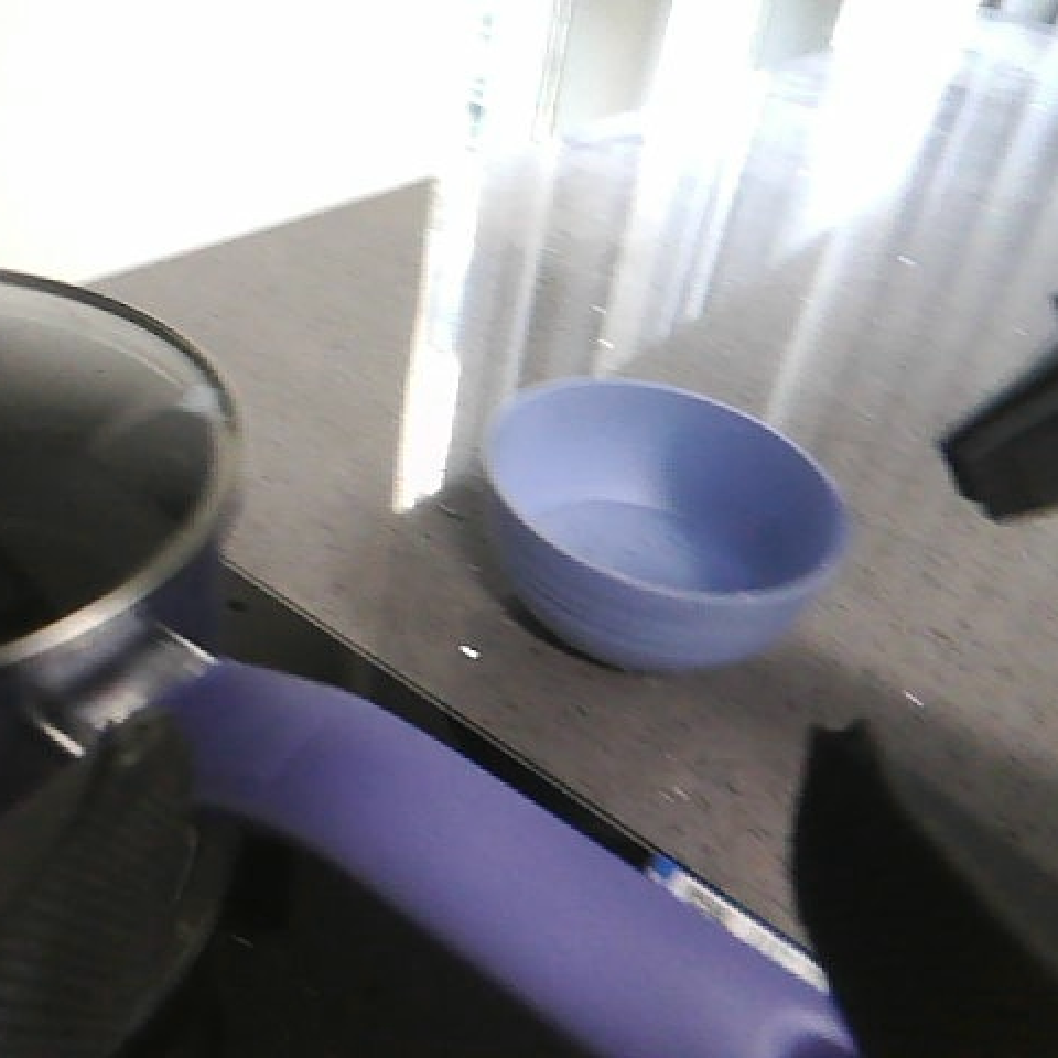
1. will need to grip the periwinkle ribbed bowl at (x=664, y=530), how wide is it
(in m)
about 0.146 metres
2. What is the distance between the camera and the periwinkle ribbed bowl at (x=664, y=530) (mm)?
about 497 millimetres
